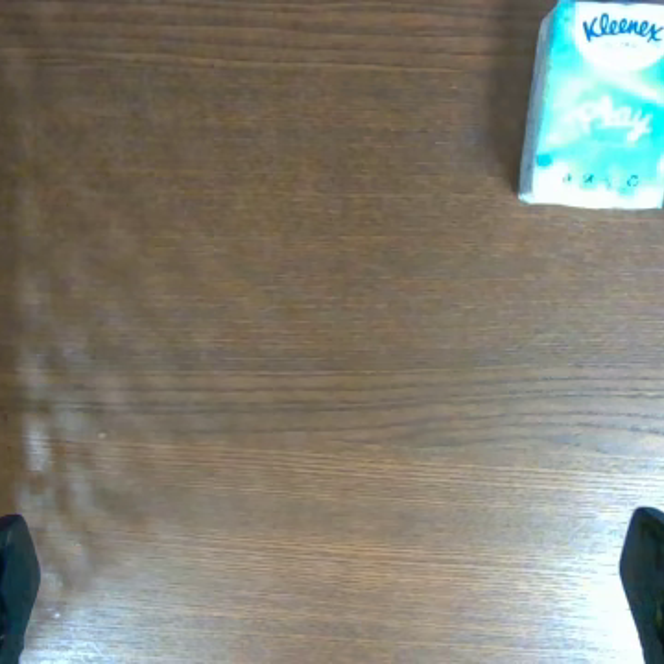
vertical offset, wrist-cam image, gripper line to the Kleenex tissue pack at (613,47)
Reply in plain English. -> Should be 7.1 centimeters up.
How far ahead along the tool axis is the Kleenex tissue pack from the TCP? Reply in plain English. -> 18.0 centimeters from the fingertips.
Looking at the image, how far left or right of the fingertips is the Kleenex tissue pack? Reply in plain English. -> Best guess: 10.6 centimeters to the right.
